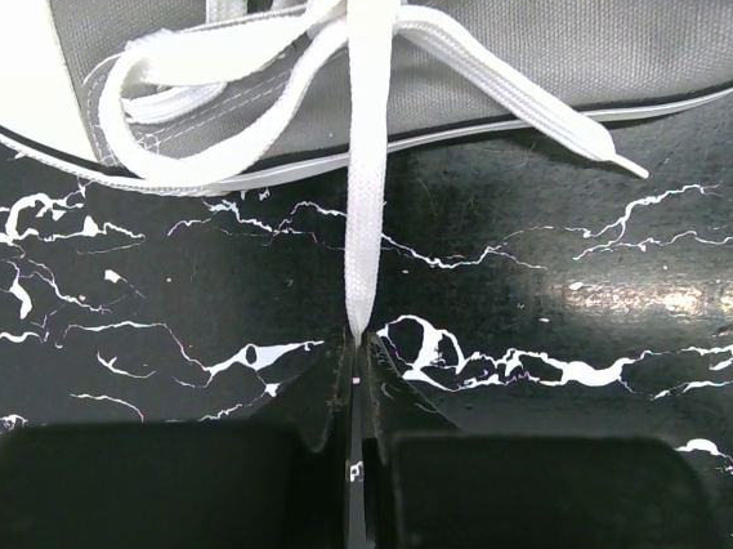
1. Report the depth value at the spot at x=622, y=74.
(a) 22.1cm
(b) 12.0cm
(b) 12.0cm
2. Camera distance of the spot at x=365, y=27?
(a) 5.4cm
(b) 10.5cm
(b) 10.5cm
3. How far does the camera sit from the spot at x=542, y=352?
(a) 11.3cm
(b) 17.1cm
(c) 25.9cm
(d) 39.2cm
(b) 17.1cm
